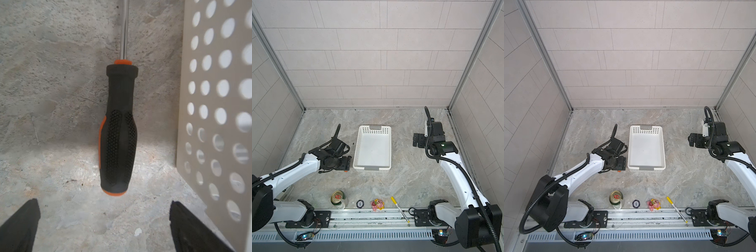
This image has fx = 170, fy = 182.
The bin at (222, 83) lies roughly 91 mm from the fingertips.
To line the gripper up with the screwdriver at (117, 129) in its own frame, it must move 20 mm up.
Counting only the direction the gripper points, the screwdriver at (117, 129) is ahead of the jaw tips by 40 mm.
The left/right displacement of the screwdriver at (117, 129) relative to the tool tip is 8 mm right.
